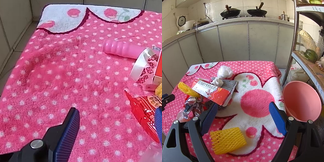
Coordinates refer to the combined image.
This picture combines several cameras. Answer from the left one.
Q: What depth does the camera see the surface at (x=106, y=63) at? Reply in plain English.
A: Depth: 11 inches.
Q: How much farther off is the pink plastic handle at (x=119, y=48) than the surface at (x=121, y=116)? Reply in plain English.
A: Around 2 inches deeper.
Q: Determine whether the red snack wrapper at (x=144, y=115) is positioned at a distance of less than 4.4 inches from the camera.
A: Nope
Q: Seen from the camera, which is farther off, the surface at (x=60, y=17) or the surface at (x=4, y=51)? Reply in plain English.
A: The surface at (x=4, y=51) is the farther one.
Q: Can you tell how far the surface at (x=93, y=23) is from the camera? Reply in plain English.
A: The camera is 13 inches from the surface at (x=93, y=23).
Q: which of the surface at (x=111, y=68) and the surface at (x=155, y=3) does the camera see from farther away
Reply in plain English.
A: The surface at (x=155, y=3) is further away.
